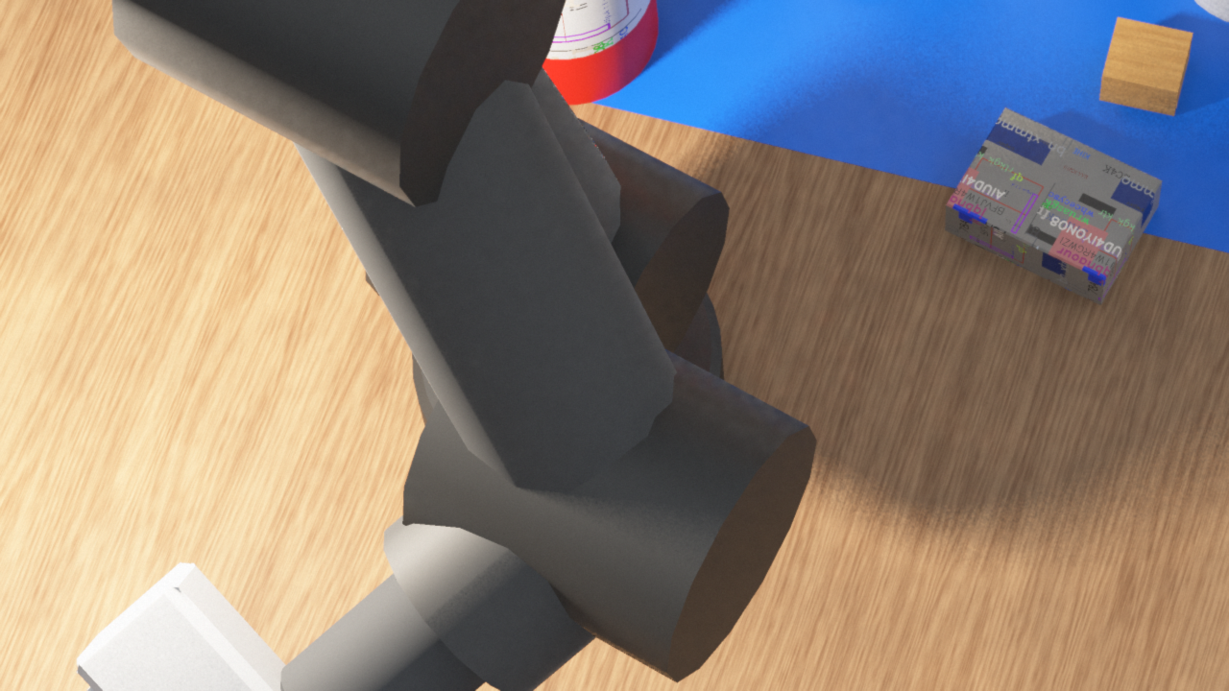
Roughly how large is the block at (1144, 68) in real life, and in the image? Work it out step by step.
Real size ≈ 3.5 cm
Opposite edges: (1136, 108), (1154, 25)
Size in pixels = sqrt((1154 - 1136)^2 + (108 - 25)^2) = 85 px
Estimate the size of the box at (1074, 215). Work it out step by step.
Real size ≈ 7.6 cm
Opposite edges: (970, 165), (1135, 245)
Size in pixels = sqrt((1135 - 970)^2 + (245 - 165)^2) = 183 px
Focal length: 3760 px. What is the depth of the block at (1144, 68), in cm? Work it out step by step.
Distance = focal length * real size / size in pixels = 3760 * 3.5 / 85 = 154.8 cm
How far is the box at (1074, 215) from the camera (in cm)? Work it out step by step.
Distance = focal length * real size / size in pixels = 3760 * 7.6 / 183 = 156.2 cm
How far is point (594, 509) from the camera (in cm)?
121.5
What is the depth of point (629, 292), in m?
1.21
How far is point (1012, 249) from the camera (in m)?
1.55
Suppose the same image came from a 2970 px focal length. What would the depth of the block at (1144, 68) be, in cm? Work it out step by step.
Distance = focal length * real size / size in pixels = 2970 * 3.5 / 85 = 122.3 cm
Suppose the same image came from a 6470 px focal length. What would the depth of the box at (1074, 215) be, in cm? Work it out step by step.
Distance = focal length * real size / size in pixels = 6470 * 7.6 / 183 = 268.7 cm
